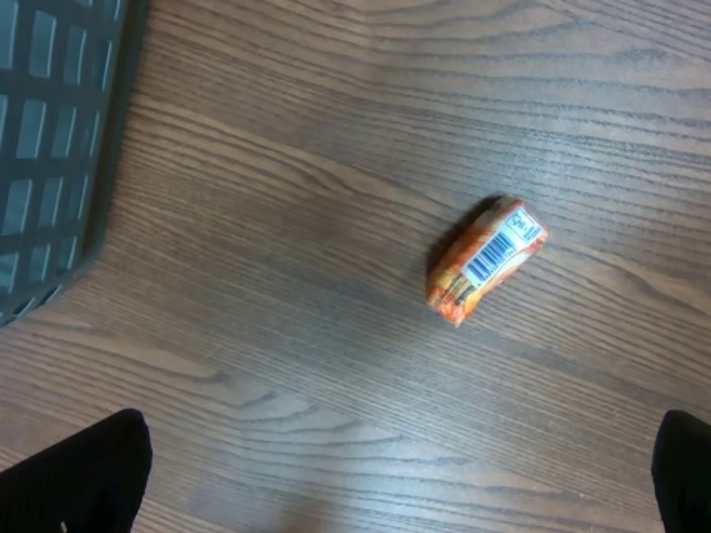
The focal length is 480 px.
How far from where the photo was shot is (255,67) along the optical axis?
29.8cm

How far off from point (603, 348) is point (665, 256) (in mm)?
69

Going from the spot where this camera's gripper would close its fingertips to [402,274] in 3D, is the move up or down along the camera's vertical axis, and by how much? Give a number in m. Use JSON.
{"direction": "up", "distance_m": 0.029}

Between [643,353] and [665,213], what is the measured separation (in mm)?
90

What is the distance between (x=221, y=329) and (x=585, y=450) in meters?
0.262

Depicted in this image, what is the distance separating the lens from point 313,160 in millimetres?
304

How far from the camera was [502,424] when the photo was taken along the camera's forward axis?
32.0 cm

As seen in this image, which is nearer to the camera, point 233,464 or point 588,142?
point 588,142

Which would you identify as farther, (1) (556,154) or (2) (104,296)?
(2) (104,296)

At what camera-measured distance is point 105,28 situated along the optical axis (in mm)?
252

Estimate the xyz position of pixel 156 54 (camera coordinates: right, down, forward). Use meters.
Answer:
(-0.122, -0.131, 0.305)

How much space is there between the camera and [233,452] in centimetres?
35.4

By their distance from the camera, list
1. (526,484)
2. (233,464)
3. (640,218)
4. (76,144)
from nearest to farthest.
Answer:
(76,144) < (640,218) < (526,484) < (233,464)

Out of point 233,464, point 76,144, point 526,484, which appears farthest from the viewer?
point 233,464

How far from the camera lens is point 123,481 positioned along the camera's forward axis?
0.092 m

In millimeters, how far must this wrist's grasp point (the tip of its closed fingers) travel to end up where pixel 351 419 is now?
251

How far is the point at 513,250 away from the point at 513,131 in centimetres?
8.4

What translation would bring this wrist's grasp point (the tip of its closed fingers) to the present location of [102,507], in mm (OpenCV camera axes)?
(-51, 8, -7)

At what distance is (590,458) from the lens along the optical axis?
31.5 centimetres

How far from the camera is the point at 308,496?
1.157ft

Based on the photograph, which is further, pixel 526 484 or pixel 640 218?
pixel 526 484

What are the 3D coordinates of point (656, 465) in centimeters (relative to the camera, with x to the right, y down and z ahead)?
(5.4, 3.6, 8.2)

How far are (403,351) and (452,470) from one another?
0.309 feet

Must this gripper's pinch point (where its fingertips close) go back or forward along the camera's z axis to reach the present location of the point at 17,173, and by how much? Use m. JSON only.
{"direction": "forward", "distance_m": 0.127}

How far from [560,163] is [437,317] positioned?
12.2 cm

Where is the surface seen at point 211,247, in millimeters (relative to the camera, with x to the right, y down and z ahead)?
(-94, -12, 325)

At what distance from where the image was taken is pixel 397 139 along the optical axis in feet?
0.964
